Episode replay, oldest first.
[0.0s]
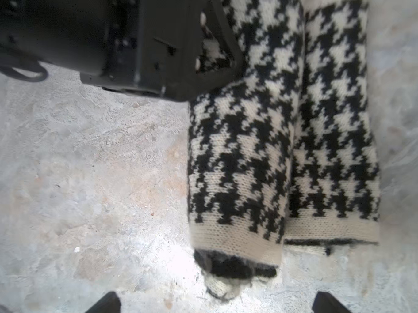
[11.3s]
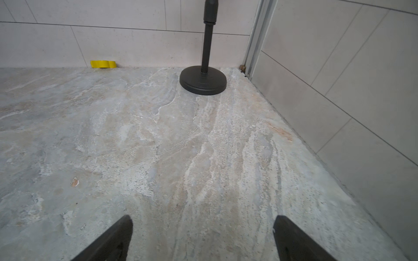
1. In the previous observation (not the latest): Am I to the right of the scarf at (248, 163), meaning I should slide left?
Nope.
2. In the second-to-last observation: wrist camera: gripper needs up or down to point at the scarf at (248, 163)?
Move the hand up.
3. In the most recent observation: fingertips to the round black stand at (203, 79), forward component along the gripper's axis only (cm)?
30.5 cm forward.
